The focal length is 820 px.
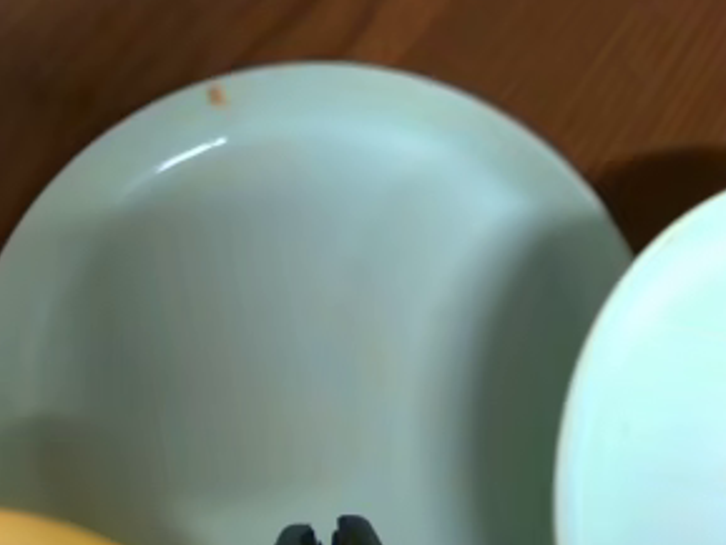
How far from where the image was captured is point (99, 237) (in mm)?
242

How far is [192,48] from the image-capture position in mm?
278

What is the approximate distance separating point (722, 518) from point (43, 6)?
0.884 ft

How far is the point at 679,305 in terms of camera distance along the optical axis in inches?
8.78

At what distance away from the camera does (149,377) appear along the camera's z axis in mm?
233

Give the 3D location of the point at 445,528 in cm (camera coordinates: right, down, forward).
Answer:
(2.2, 6.9, 22.0)

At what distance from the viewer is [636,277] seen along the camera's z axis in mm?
208

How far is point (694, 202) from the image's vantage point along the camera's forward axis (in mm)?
259

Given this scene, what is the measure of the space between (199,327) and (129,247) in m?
0.034

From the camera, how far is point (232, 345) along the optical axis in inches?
9.33

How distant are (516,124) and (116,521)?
0.533 feet

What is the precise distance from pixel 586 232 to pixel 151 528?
0.492ft

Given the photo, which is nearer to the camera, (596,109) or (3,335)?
(3,335)

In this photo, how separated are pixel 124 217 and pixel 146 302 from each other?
0.028 meters

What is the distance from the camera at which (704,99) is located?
0.894 feet

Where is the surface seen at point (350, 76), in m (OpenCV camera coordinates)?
(-0.004, -0.061, 0.255)

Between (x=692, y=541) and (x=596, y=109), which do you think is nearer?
(x=692, y=541)

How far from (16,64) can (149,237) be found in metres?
0.087

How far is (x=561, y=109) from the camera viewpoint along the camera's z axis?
27.1cm

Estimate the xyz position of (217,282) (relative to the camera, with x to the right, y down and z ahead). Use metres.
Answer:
(-0.044, 0.003, 0.243)
